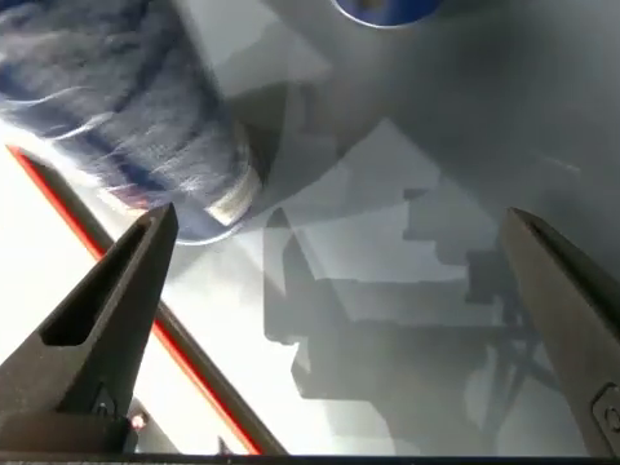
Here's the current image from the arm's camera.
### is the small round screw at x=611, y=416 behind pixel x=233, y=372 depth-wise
no

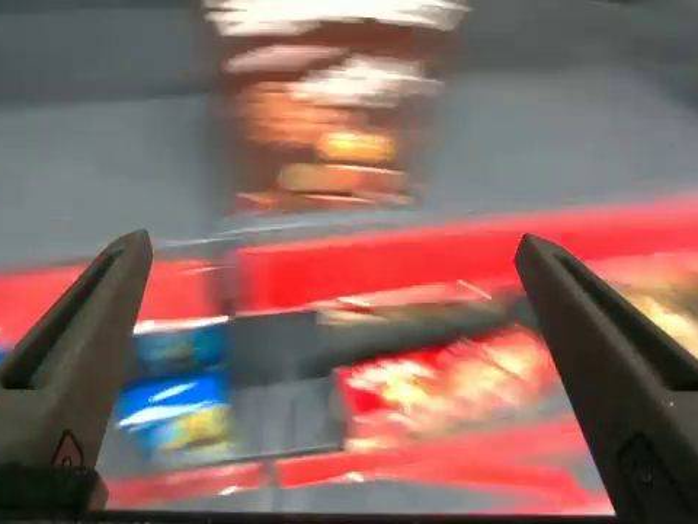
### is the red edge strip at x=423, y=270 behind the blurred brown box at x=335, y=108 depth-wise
yes

